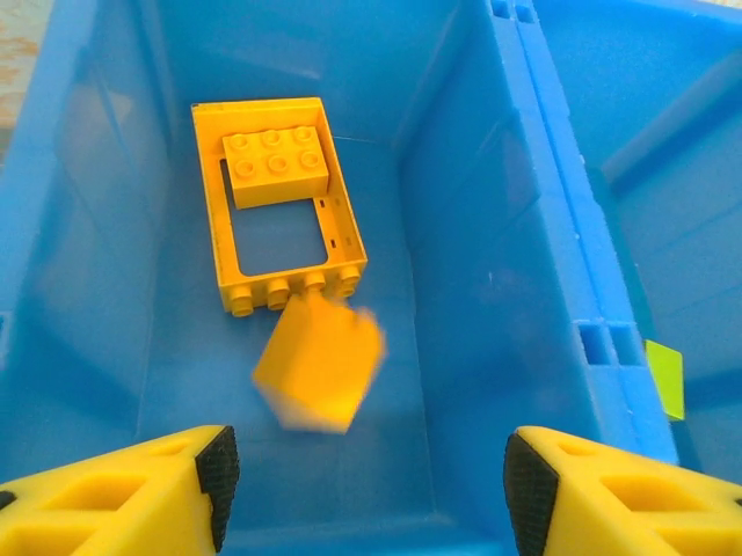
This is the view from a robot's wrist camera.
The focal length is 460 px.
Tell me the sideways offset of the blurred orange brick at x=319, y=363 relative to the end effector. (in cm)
1.9 cm to the left
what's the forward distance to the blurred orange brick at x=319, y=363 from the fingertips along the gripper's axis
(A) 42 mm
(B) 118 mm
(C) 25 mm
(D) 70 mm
(D)
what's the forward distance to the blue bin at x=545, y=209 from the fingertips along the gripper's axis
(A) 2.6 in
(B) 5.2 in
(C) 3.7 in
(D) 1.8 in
(A)
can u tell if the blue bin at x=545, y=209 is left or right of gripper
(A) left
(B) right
(B)
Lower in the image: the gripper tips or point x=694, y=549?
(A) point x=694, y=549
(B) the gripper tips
(A)
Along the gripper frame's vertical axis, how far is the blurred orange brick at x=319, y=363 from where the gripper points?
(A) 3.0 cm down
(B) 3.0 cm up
(A)
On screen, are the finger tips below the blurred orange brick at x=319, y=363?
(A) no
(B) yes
(B)
